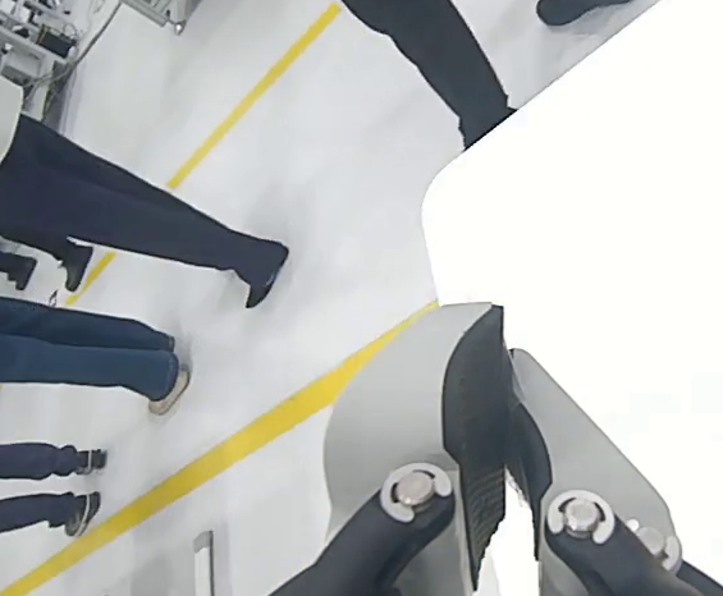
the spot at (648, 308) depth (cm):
45.6
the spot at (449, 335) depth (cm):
11.6
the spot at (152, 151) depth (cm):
323.7
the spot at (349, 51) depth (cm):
218.1
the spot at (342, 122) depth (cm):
208.9
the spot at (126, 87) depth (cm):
385.9
